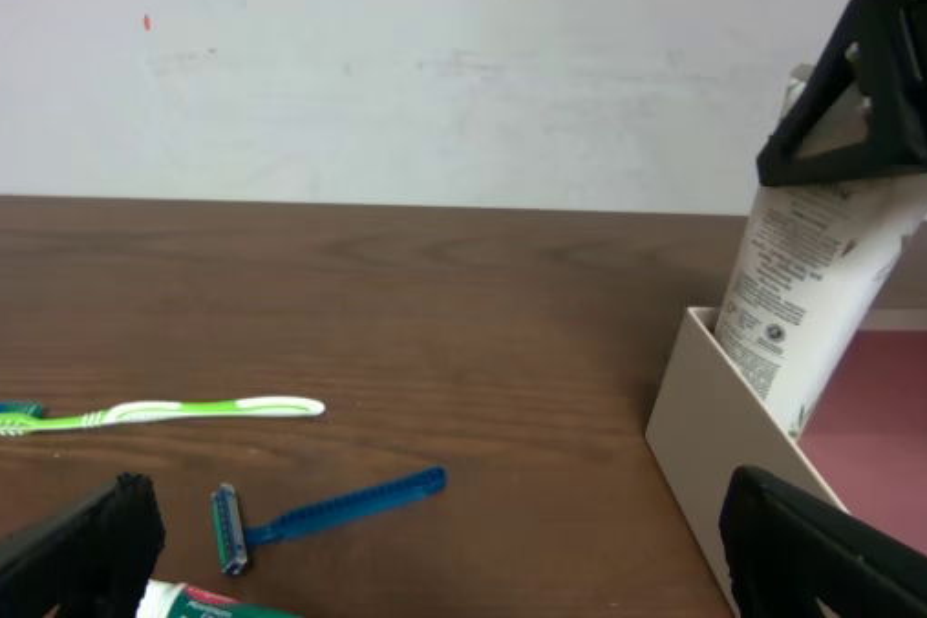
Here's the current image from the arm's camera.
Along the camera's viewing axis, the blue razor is 0.289m out.
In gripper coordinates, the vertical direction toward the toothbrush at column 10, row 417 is down.
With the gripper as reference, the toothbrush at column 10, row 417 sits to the left.
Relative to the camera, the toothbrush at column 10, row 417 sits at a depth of 0.330m.
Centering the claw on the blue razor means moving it 0.041m to the left and 0.151m down.
